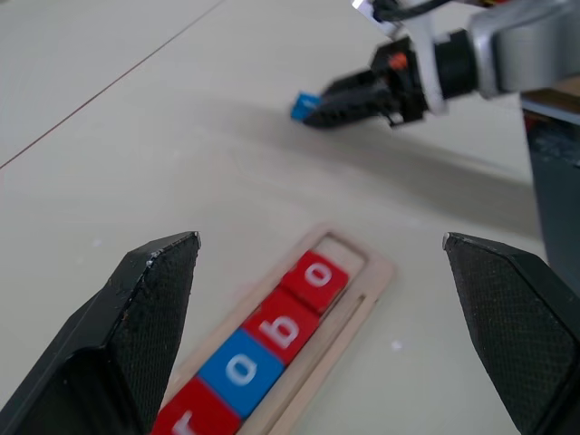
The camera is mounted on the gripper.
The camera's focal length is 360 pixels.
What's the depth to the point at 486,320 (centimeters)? approximately 8.0 centimeters
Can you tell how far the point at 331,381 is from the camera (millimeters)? approximately 181 millimeters
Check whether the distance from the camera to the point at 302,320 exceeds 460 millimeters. no
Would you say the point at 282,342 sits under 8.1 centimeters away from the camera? no
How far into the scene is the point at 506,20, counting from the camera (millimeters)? approximately 219 millimeters
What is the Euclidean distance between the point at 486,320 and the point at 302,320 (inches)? approximately 4.9 inches
